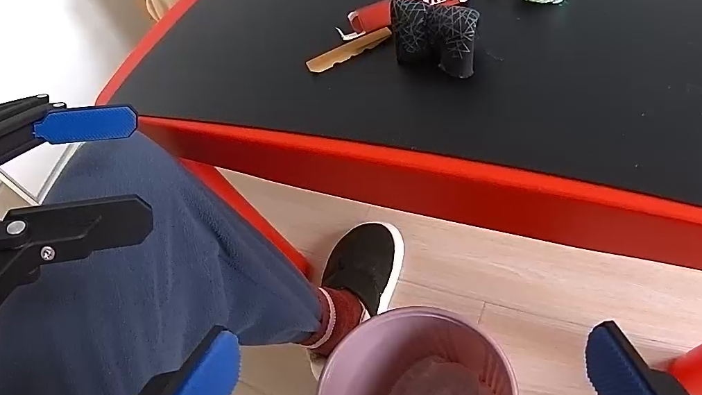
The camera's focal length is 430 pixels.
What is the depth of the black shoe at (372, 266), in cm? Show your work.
True span ≈ 11.5 cm
Edges: (331, 252), (398, 276)
Span in pixels = √((398 − 331)² + (276 − 252)²) = 71 px
Depth = focal length × true span ÷ span in pixels = 430 × 11.5 ÷ 71 = 69.6 cm
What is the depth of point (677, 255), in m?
0.18
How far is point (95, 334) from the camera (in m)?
0.19
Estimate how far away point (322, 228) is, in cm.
77.0
